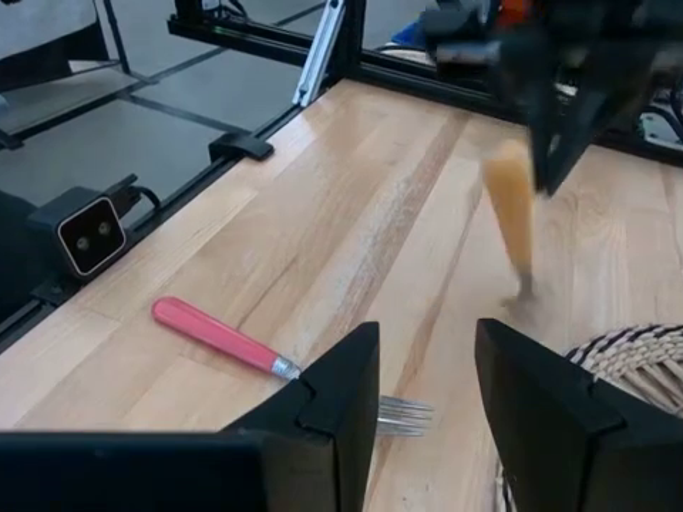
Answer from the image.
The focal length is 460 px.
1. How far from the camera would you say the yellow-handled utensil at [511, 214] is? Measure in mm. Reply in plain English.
From the lens, the yellow-handled utensil at [511, 214] is about 259 mm away.
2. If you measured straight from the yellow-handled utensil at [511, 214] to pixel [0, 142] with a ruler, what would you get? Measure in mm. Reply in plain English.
distance from the yellow-handled utensil at [511, 214] to pixel [0, 142] is roughly 2439 mm
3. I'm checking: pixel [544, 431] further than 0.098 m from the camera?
No.
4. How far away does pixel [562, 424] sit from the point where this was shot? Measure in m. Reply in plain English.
From where the picture was taken, pixel [562, 424] is about 0.06 m away.
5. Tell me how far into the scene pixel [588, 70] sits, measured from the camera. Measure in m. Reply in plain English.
Looking through the camera, pixel [588, 70] is about 0.22 m away.
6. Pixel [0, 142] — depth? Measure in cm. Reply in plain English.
The camera is separated from pixel [0, 142] by 209 cm.
